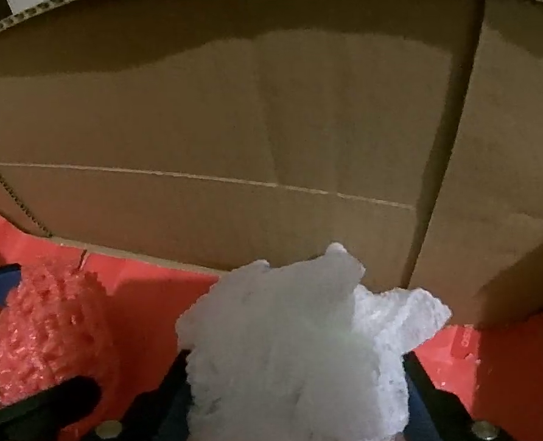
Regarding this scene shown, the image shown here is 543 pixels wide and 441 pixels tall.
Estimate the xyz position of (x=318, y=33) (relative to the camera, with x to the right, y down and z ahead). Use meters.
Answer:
(0.009, -0.040, 0.071)

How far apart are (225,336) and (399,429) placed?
0.179 feet

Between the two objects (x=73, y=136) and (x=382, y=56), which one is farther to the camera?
(x=73, y=136)

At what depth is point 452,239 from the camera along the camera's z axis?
0.353ft

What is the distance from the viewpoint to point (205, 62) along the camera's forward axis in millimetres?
85

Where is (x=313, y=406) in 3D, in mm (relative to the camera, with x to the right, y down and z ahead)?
(10, 45, 82)

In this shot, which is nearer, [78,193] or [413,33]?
[413,33]

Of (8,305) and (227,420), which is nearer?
(227,420)

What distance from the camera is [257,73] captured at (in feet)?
0.28

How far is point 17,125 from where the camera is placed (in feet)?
0.41

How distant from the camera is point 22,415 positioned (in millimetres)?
85

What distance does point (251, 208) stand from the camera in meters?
0.13

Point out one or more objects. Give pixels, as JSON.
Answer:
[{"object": "white mesh pouf", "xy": [294, 388]}]

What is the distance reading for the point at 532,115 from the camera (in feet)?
0.21

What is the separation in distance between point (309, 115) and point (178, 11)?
0.04m

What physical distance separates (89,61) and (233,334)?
3.53 inches

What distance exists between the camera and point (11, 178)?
0.532 feet

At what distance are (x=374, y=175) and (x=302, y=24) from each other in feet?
0.15
